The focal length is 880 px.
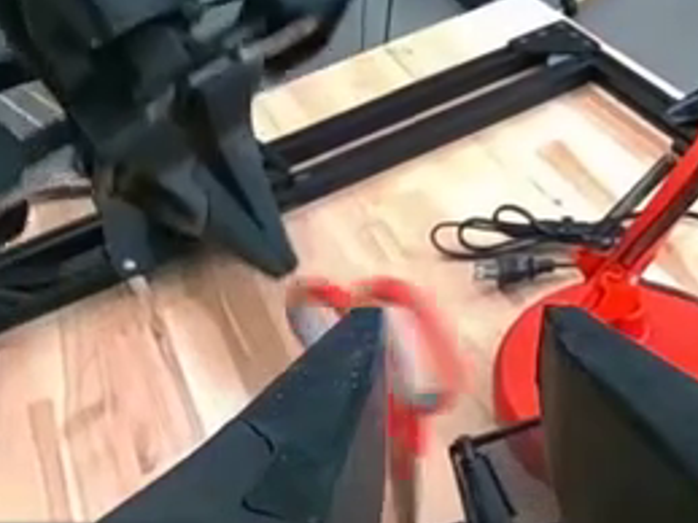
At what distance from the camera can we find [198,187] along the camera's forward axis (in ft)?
1.08

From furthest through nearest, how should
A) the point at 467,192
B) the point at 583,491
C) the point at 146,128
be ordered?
the point at 467,192
the point at 146,128
the point at 583,491

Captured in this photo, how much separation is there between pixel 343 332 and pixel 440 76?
0.71 metres

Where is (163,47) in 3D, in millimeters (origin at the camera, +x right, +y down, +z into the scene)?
(-63, -74, 297)

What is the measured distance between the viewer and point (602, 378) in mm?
83

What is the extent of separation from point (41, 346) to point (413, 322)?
27.3 cm

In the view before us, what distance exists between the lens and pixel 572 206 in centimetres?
64.0

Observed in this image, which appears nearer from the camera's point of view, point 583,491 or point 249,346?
point 583,491

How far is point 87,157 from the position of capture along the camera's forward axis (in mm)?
308

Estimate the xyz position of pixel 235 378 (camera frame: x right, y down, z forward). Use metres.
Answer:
(-0.074, 0.076, 0.589)

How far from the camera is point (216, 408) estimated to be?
0.57 meters

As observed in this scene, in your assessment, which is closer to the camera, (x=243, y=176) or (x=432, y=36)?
(x=243, y=176)

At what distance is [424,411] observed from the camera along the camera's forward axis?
0.54 m

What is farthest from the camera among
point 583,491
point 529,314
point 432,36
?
point 432,36

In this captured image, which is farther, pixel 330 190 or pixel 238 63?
pixel 330 190

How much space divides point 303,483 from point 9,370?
0.62 meters

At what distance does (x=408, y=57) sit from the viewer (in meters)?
0.84

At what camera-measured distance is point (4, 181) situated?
0.986 feet

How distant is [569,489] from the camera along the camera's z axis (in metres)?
0.09

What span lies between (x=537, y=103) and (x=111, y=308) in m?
0.39

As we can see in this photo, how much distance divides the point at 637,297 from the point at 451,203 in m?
0.21

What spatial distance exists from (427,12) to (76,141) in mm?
2426

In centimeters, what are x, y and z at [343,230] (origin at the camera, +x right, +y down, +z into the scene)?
(-0.3, -2.5, 67.3)
